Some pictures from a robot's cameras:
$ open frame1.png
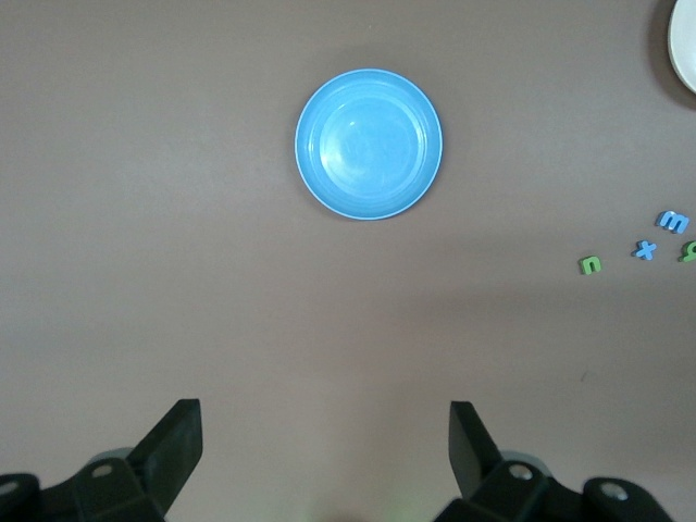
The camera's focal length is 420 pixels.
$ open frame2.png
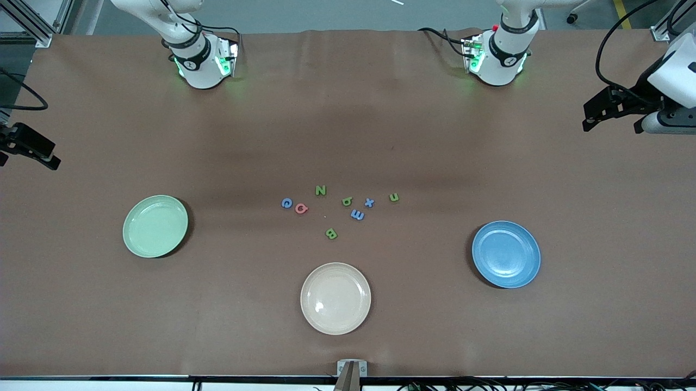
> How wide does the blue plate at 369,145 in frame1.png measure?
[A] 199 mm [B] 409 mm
A
